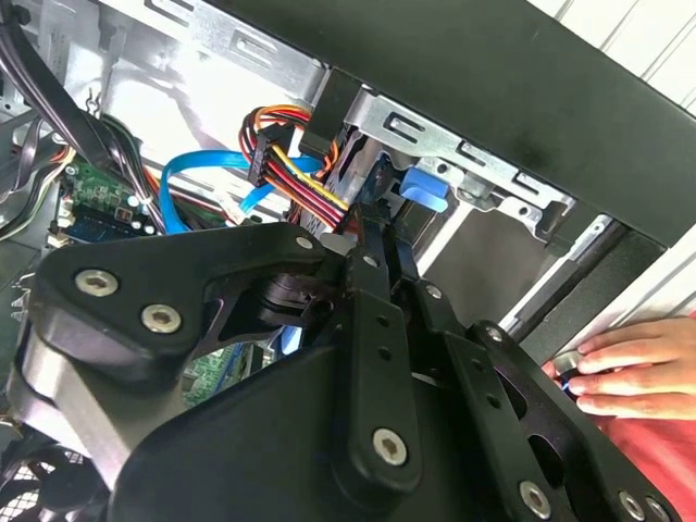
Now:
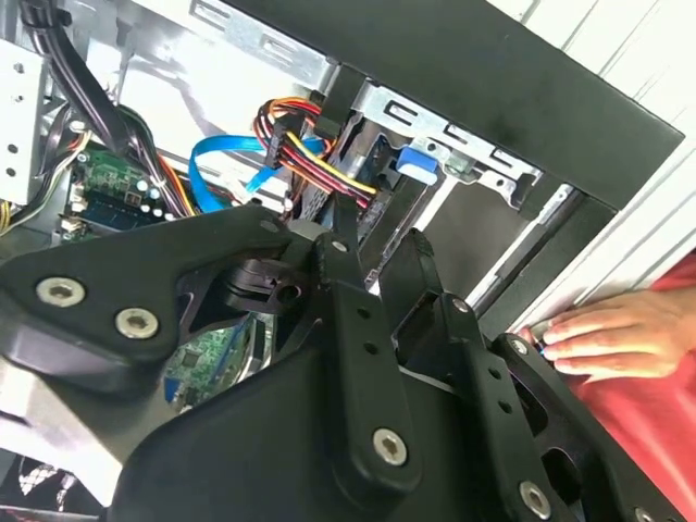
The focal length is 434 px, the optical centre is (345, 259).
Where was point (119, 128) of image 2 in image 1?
[93, 140]
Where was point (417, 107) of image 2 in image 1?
[423, 120]
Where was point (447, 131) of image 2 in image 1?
[460, 149]
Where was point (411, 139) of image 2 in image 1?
[417, 159]
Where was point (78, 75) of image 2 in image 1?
[38, 79]
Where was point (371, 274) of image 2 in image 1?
hidden
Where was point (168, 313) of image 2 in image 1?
on the gripper
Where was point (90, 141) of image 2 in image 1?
[76, 154]
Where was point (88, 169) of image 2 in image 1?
[77, 182]
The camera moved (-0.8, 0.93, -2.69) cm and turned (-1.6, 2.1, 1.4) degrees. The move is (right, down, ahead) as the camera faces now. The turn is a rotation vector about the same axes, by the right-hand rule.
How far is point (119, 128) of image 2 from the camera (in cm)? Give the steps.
Match in image 1: (93, 140)
Lens distortion: small
Corrected for the turn = (93, 140) rotated by (1.6, -2.1, -1.4) degrees = (66, 131)
Disparity in x = 66 - 119 = -53 px
Pixels from centre = 66 - 345 = -279 px
Depth = (focal length × move right - pixels from centre × move ahead) / disparity = (434 × (-0.8) - (-279) × (-2.69)) / (-53) = (-347.2 - 750.51) / (-53) = -1097.71 / (-53) = 20.7 cm
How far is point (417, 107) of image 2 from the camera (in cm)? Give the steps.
Match in image 1: (423, 120)
Lens distortion: small
Corrected for the turn = (423, 120) rotated by (1.6, -2.1, -1.4) degrees = (404, 106)
Disparity in x = 404 - 417 = -13 px
Pixels from centre = 404 - 345 = 59 px
Depth = (focal length × move right - pixels from centre × move ahead) / disparity = (434 × (-0.8) - 59 × (-2.69)) / (-13) = (-347.2 - (-158.71)) / (-13) = -188.49 / (-13) = 14.5 cm
